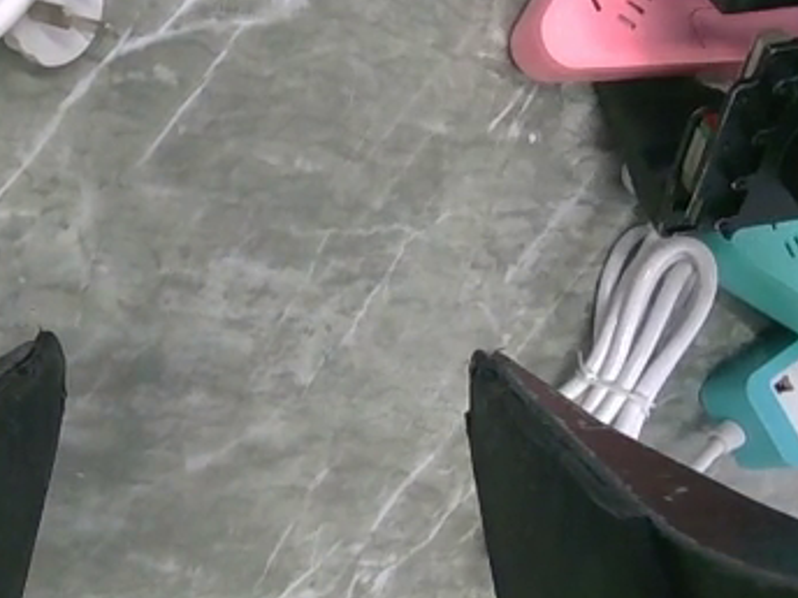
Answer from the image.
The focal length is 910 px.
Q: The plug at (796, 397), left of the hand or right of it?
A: right
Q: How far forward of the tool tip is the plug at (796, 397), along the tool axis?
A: approximately 141 mm
